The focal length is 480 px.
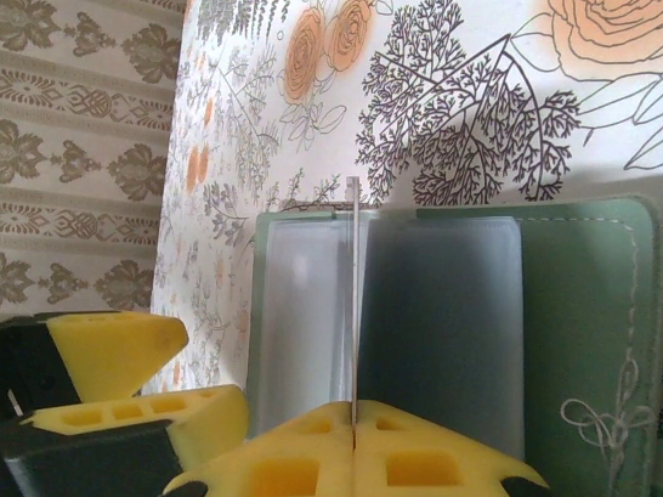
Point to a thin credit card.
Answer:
(355, 292)

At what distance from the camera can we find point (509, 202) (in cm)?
9.6

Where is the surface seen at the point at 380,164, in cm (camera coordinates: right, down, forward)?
(1.5, -2.5, 14.1)

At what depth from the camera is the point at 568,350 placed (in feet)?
0.250

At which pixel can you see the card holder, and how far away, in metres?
(587, 317), 0.074 metres

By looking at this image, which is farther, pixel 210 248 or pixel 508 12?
pixel 210 248

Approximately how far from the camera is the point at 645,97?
73mm

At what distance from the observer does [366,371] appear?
0.394 feet

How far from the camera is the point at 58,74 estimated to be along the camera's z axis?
52.6cm

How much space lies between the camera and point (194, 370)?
324mm

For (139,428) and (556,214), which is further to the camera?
(139,428)

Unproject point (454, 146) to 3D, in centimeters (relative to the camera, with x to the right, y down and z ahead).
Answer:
(3.0, -2.5, 11.3)

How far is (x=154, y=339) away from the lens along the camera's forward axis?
0.244 m

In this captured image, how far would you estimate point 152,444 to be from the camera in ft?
0.425

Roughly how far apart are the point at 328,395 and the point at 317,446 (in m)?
0.059

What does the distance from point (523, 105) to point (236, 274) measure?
193mm

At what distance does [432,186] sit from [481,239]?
31mm

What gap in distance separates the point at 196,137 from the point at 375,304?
313 mm
